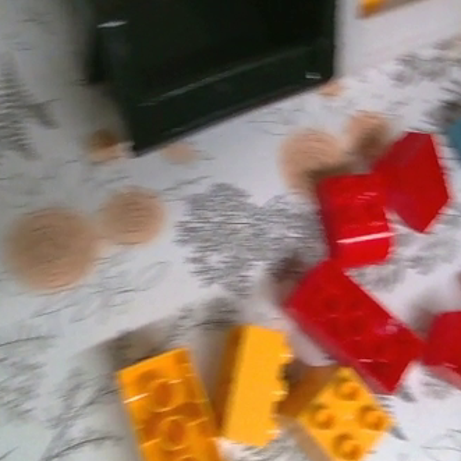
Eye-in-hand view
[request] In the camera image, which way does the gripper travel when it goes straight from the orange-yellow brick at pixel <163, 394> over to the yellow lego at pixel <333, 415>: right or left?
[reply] Right
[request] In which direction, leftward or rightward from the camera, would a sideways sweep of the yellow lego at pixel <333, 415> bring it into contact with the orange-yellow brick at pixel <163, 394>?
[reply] Leftward
